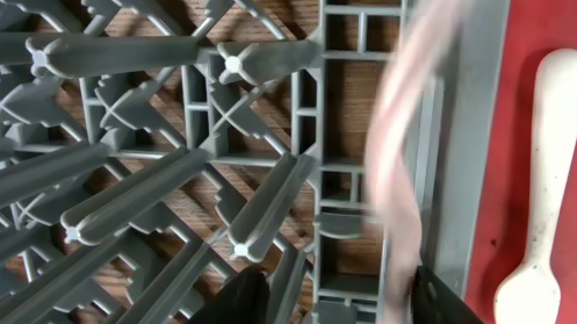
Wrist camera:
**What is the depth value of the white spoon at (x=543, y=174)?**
Approx. 17.7 centimetres.

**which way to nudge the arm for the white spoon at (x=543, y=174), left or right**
Right.

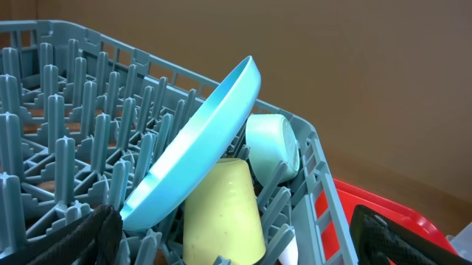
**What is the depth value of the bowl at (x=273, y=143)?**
Approx. 32.2 centimetres.

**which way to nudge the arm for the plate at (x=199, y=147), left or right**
Left.

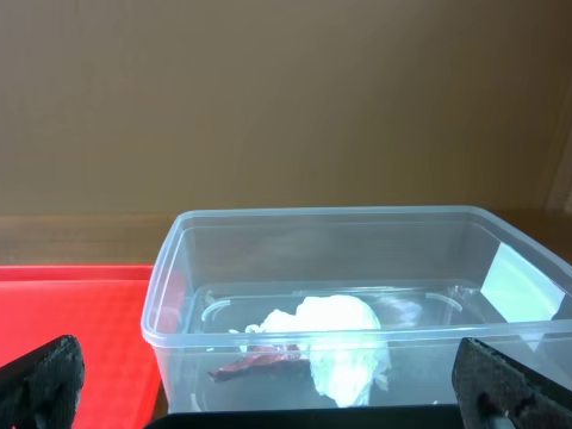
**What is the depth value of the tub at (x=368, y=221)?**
Approx. 39.9 centimetres.

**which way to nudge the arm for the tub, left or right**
Right.

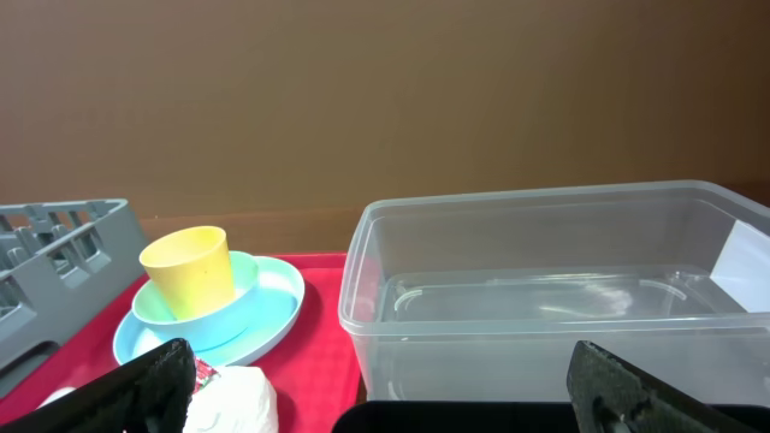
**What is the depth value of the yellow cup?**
Approx. 33.6 centimetres.

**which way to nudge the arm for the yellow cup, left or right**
Left.

